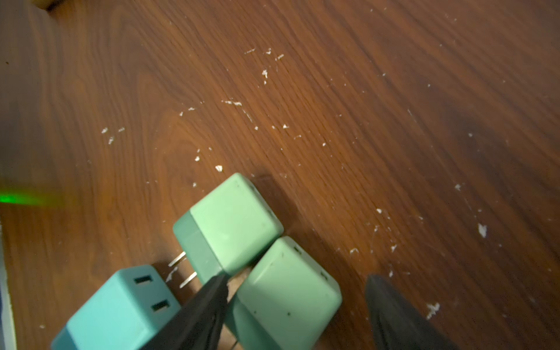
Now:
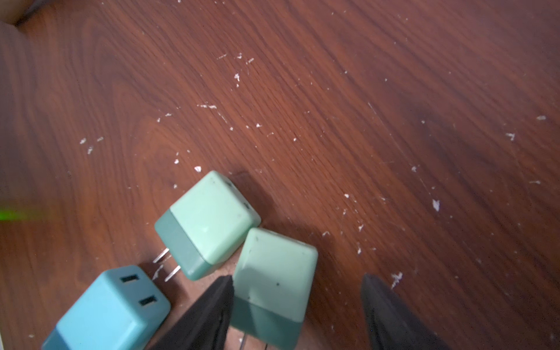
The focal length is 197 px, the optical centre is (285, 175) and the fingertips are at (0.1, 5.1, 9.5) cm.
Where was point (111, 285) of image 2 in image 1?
[124, 286]
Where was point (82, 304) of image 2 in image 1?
[94, 303]
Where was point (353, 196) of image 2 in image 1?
[387, 212]
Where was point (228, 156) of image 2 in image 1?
[251, 157]
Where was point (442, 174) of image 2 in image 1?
[491, 196]
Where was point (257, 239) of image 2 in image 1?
[282, 255]
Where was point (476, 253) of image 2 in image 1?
[529, 291]
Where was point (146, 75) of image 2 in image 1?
[171, 67]
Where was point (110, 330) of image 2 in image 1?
[120, 334]
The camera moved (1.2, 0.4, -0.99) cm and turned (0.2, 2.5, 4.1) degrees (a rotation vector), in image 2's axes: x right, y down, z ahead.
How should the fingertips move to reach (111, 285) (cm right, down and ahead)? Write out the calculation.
Match in image 1: (124, 286)
Lens distortion: small
Without the rotation = (124, 286) rotated by (-0.2, -2.5, -4.1) degrees = (118, 303)
Shift in y = 303 − 285 = 18 px
Pixels from centre = 303 − 175 = 128 px
Depth = (focal length × move down − pixels from centre × move ahead) / shift = (197 × 0.4 − 128 × (-0.99)) / 18 = (78.8 − (-126.72)) / 18 = 205.52 / 18 = 11.4 cm
Right of the camera ≈ -10.2 cm
Down from the camera ≈ 6.0 cm
From the fingertips = (right, down, depth) − fingertips = (-10.2, 6.0, 11.4) − (0.1, 5.1, 9.5) = (-10.3, 0.9, 1.9) cm
Would the fingertips close on that exact spot? no
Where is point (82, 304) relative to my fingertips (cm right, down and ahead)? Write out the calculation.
Match in image 1: (94, 303)
Lens distortion: small
Without the rotation = (94, 303) rotated by (-0.2, -2.5, -4.1) degrees = (86, 324)
Shift in y = 324 − 304 = 20 px
Pixels from centre = 324 − 175 = 149 px
Depth = (focal length × move down − pixels from centre × move ahead) / shift = (197 × 0.4 − 149 × (-0.99)) / 20 = (78.8 − (-147.51)) / 20 = 226.31 / 20 = 11.3 cm
Right of the camera ≈ -11.7 cm
Down from the camera ≈ 6.9 cm
From the fingertips = (right, down, depth) − fingertips = (-11.7, 6.9, 11.3) − (0.1, 5.1, 9.5) = (-11.8, 1.8, 1.8) cm
Would the fingertips close on that exact spot? no
